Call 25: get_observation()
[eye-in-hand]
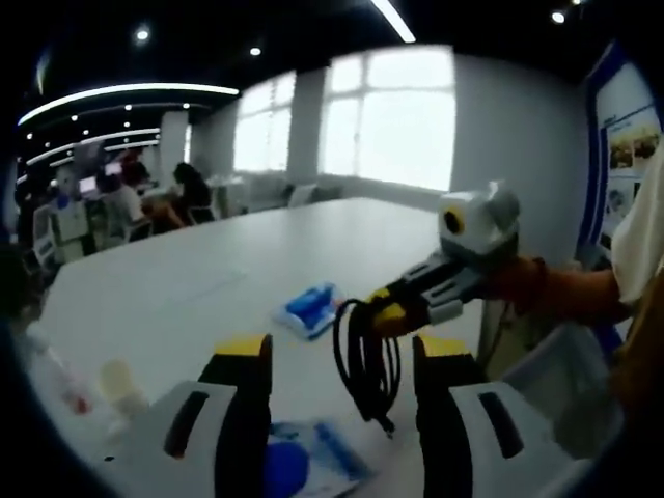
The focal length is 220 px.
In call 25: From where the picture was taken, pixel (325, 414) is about 0.2 m away.
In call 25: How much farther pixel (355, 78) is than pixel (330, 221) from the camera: 1.1 m.
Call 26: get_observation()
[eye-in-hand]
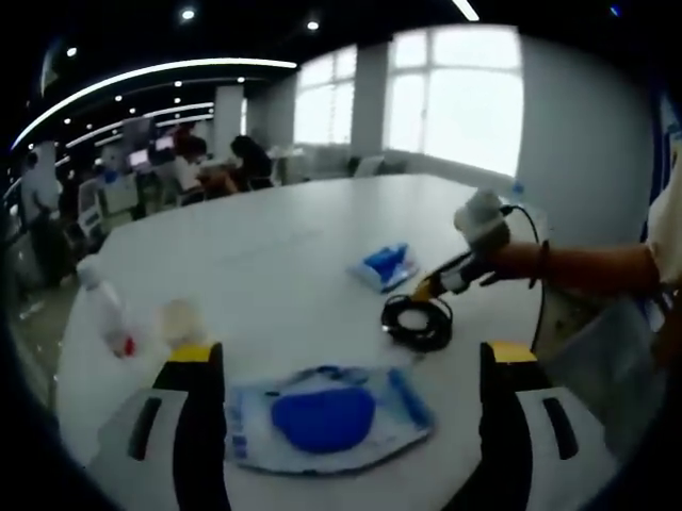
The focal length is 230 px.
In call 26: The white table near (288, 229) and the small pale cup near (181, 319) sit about 0.5 m from each other.
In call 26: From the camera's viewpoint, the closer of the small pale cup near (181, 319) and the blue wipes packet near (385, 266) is the small pale cup.
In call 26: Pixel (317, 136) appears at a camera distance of 3.8 m.
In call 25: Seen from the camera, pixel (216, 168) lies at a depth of 4.4 m.
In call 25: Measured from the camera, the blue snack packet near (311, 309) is 0.4 m away.
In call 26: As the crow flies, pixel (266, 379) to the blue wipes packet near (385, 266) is 0.3 m.
